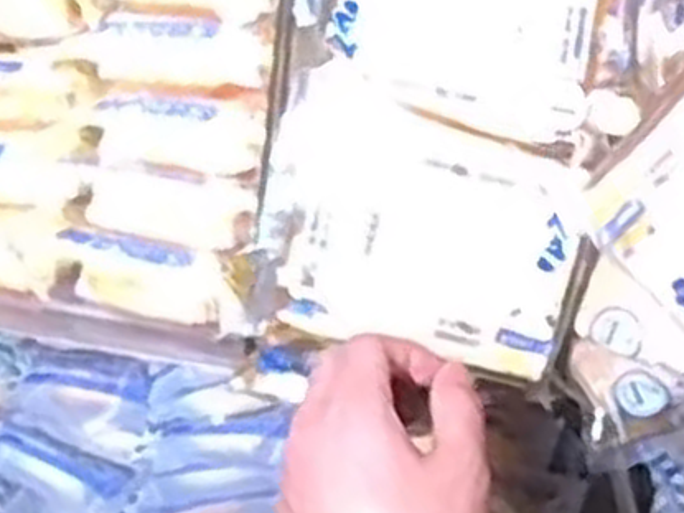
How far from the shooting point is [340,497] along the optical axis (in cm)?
46.4

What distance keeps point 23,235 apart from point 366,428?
23.3 centimetres

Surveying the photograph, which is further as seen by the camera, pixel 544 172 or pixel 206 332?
pixel 206 332

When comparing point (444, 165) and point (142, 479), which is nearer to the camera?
point (444, 165)

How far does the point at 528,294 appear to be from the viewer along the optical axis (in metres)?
0.529

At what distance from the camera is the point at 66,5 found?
0.607m

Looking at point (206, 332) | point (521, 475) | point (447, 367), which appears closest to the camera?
point (447, 367)

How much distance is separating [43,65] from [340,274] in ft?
0.616

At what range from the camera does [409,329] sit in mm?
531

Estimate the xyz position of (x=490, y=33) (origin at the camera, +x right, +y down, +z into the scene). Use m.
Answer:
(0.061, -0.092, 0.522)

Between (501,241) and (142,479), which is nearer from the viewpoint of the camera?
(501,241)

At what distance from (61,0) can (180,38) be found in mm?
60

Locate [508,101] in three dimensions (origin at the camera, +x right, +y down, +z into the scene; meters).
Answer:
(0.070, -0.065, 0.528)

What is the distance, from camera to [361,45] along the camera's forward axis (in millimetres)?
545

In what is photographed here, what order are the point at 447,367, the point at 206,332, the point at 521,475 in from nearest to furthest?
1. the point at 447,367
2. the point at 206,332
3. the point at 521,475

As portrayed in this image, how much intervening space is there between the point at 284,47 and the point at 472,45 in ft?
0.286

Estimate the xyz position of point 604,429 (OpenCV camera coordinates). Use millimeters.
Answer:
(110, 73, 527)

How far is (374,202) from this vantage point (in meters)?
0.535

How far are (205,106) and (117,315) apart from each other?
117 mm

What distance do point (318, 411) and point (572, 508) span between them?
0.345m

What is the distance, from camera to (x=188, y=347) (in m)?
0.631

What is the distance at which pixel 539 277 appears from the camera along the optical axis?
52.8 cm

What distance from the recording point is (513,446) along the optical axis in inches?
30.71
